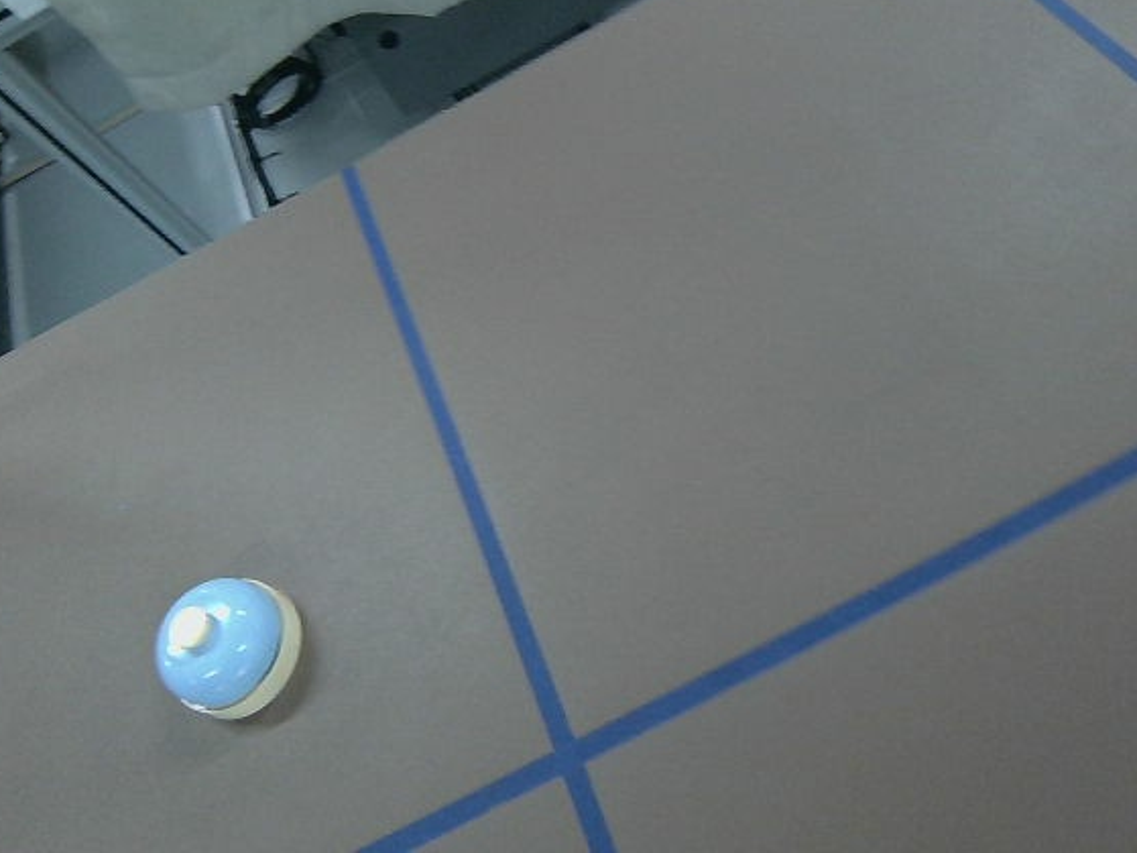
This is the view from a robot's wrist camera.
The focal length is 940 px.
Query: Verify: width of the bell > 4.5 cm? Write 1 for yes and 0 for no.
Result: 1
